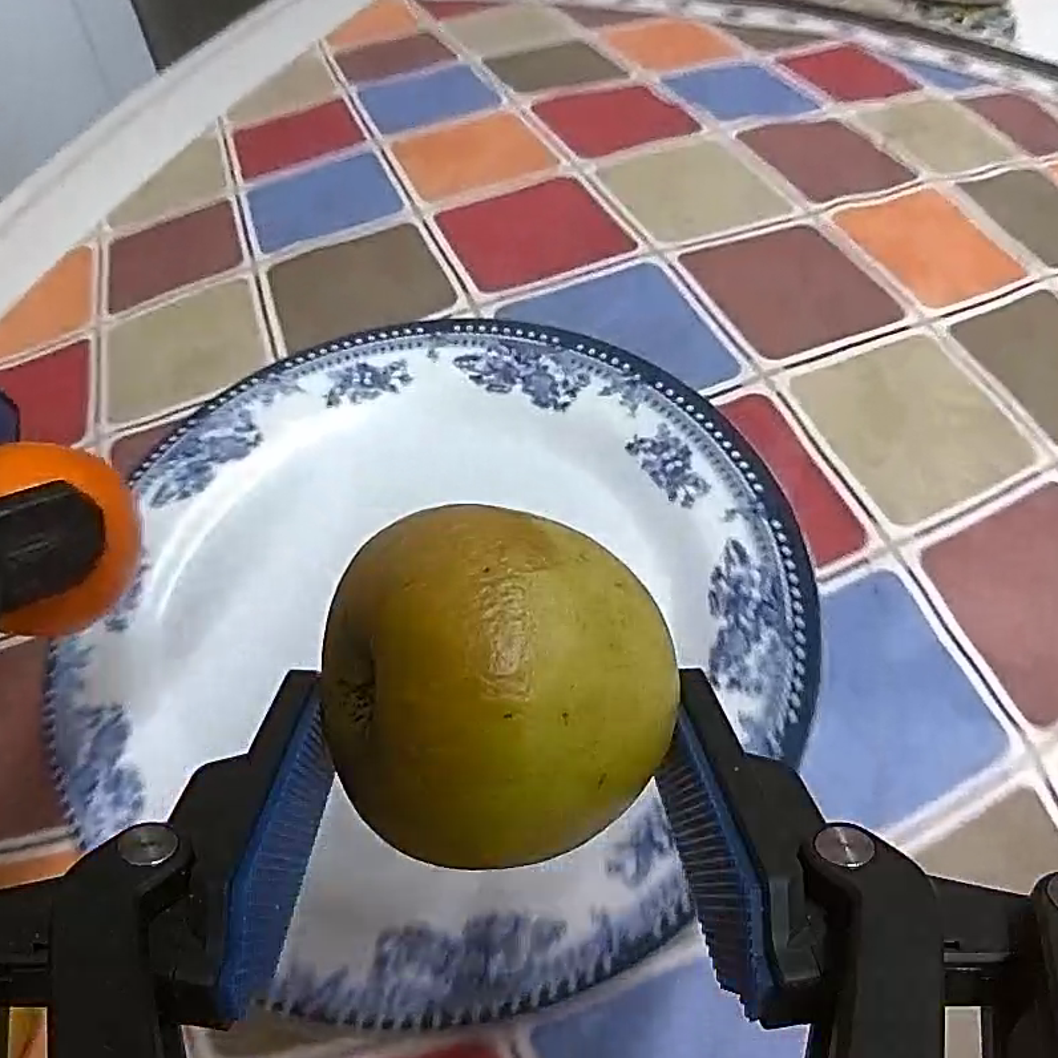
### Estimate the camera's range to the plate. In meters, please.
It's roughly 0.266 metres from the lens.

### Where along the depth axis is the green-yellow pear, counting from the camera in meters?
It's 0.090 metres away.

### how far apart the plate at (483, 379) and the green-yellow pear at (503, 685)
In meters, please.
It's about 0.184 metres.

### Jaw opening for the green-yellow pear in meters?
Roughly 0.047 metres.

